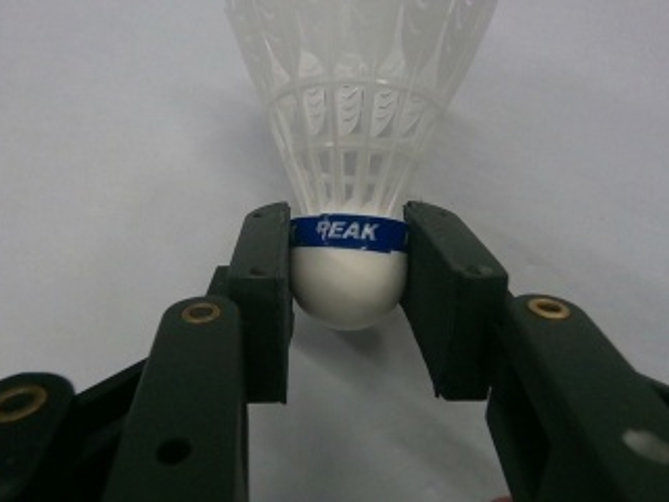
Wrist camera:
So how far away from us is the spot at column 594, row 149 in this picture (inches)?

About 5.2 inches

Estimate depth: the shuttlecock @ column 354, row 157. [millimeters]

About 98 millimeters

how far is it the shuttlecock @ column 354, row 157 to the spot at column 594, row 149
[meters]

About 0.079 meters

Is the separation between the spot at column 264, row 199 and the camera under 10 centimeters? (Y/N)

N

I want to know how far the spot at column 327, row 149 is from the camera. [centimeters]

About 9.8 centimeters

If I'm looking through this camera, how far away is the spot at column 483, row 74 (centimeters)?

About 14.3 centimeters

